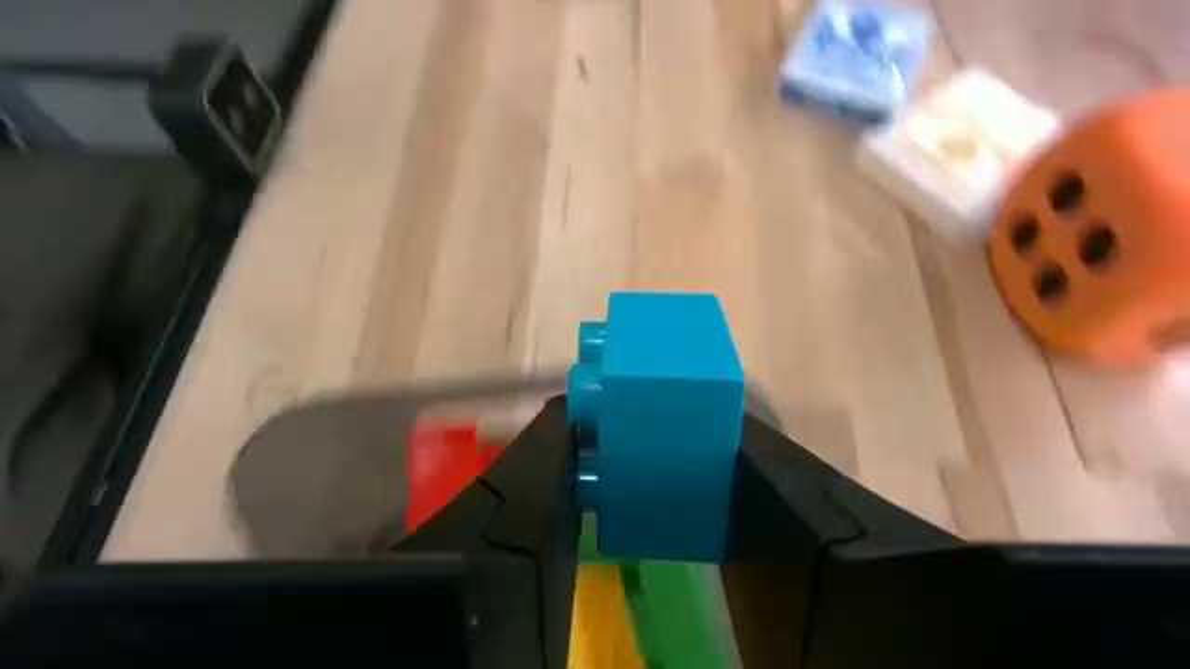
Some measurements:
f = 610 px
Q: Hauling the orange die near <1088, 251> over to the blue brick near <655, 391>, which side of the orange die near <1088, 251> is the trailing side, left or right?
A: right
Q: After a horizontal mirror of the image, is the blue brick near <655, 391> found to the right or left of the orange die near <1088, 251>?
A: right
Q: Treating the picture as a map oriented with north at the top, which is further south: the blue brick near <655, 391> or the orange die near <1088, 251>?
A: the blue brick
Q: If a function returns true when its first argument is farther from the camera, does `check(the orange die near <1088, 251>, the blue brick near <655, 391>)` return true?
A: yes
